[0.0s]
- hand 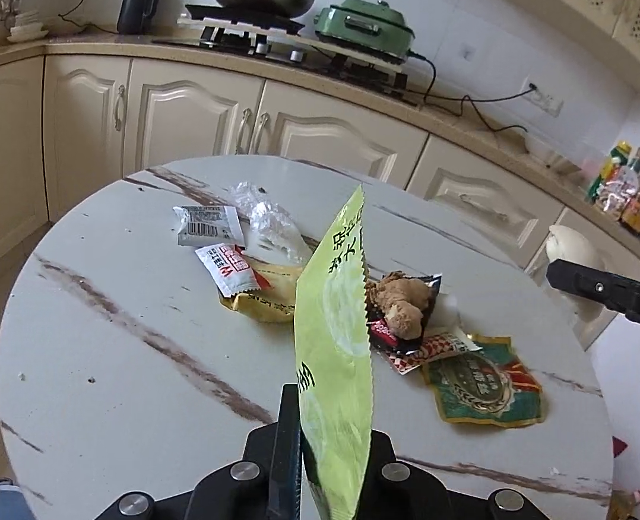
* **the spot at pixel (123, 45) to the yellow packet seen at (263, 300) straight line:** 903 mm
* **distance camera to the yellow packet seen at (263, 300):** 286 mm
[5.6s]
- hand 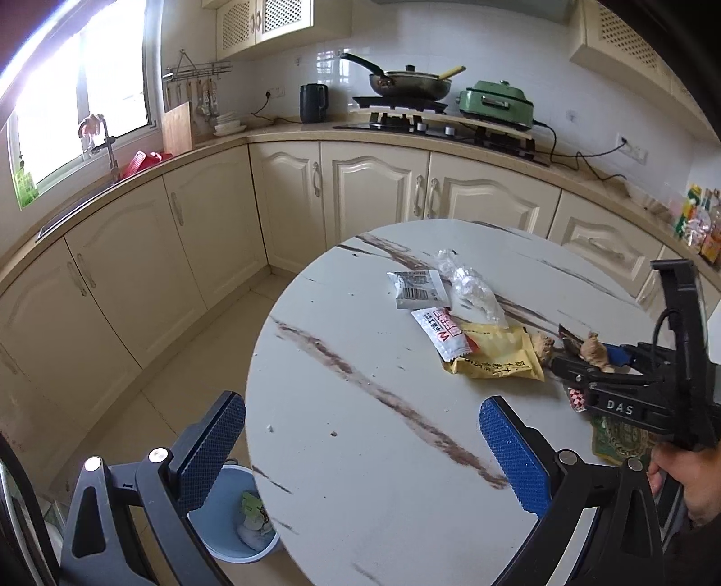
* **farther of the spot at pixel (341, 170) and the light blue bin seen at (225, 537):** the spot at pixel (341, 170)
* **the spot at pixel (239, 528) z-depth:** 570 mm
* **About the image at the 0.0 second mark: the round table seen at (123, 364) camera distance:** 218 mm
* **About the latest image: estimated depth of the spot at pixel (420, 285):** 300 mm
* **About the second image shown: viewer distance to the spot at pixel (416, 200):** 848 mm
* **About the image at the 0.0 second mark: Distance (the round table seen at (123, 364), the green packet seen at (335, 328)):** 200 mm
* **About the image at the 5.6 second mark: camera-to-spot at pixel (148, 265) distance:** 796 mm
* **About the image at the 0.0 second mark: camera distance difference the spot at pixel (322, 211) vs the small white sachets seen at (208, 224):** 95 mm
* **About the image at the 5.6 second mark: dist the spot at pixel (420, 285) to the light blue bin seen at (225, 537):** 780 mm
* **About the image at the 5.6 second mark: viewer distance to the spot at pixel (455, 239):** 403 mm
